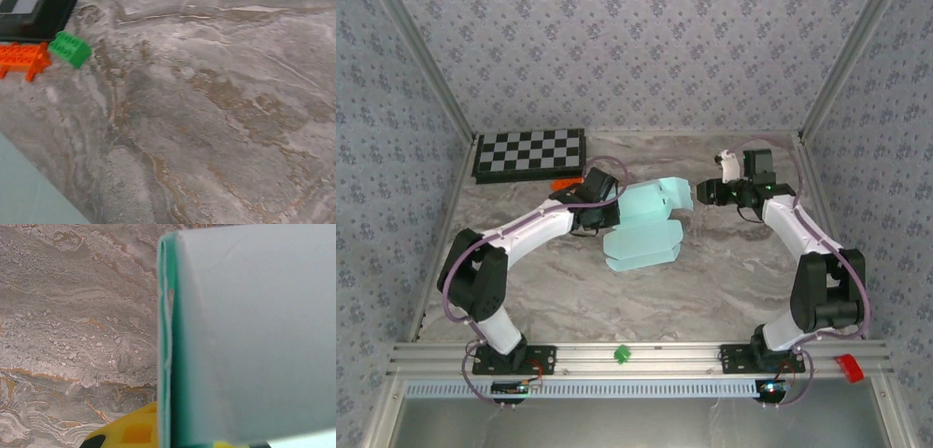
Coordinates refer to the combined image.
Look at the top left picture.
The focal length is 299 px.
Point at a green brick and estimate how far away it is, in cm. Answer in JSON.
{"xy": [71, 48], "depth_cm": 36.8}
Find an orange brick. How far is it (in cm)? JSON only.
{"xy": [19, 58], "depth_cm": 40.2}
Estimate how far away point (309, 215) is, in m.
0.225
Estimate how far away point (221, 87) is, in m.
0.290
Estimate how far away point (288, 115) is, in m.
0.255
